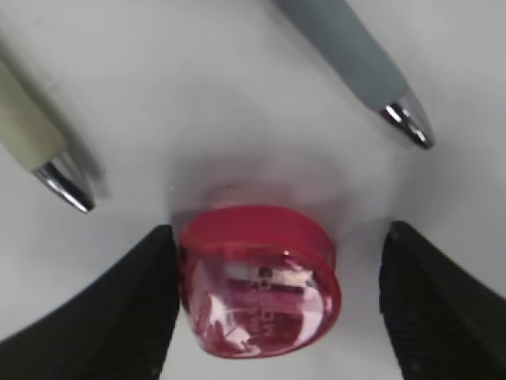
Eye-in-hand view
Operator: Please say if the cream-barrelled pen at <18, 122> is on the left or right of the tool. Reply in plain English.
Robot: Aligning the TCP with the cream-barrelled pen at <18, 122> requires a shift to the left.
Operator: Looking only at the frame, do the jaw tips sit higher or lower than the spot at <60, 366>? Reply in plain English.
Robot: The jaw tips are higher in the frame.
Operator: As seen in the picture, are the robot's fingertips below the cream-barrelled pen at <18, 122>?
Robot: Yes.
